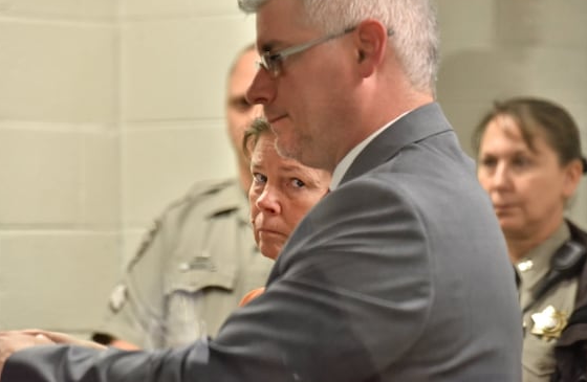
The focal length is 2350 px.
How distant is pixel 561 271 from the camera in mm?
5005

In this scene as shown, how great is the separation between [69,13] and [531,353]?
1.63 m

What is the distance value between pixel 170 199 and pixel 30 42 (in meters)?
0.51

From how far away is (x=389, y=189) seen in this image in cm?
247

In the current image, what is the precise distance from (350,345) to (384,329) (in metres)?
0.04

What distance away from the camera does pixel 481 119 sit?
5.70 meters

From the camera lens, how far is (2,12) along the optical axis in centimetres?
573

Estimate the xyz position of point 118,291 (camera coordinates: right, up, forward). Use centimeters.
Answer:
(-39, -22, 526)

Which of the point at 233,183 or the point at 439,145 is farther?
the point at 233,183

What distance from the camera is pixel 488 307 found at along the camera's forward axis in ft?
8.33

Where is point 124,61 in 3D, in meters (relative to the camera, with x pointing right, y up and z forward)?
(-0.42, 0.33, 5.90)

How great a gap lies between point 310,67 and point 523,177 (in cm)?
270

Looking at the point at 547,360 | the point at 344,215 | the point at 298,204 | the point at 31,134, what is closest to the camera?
the point at 344,215

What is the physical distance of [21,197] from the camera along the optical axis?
5.71 m

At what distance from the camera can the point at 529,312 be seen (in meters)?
4.94

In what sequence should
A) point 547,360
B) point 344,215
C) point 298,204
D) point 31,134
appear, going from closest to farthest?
point 344,215 → point 298,204 → point 547,360 → point 31,134

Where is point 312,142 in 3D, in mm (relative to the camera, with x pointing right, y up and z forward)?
(23, 56, 2758)

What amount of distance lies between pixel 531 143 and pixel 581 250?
399 mm

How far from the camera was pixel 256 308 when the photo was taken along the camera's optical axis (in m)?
2.45

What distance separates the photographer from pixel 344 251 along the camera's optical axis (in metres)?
2.43

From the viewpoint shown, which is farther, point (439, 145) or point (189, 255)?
point (189, 255)

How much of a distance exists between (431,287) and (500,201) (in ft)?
9.77

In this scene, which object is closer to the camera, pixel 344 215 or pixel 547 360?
pixel 344 215
